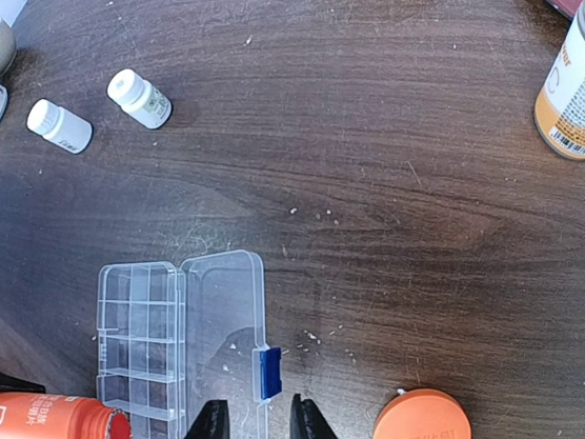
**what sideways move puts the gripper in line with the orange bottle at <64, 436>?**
left by 0.104 m

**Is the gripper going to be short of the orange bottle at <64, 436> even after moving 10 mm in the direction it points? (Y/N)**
Y

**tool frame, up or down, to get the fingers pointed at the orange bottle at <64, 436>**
down

